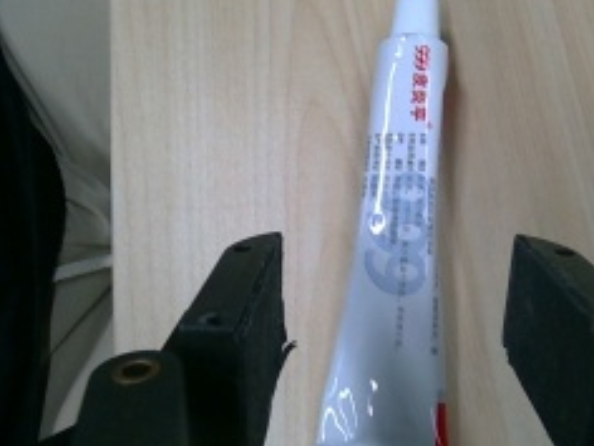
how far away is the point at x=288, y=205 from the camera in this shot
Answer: Around 16.7 cm.
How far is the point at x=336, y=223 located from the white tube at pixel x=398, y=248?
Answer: Around 2.9 cm.
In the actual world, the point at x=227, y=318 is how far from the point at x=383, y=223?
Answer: Around 7.4 cm.
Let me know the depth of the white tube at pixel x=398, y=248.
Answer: Around 13.7 cm.
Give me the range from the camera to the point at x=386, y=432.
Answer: Around 13.2 cm.
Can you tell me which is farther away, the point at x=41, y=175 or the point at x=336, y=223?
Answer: The point at x=41, y=175.
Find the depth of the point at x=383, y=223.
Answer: Around 14.0 cm.
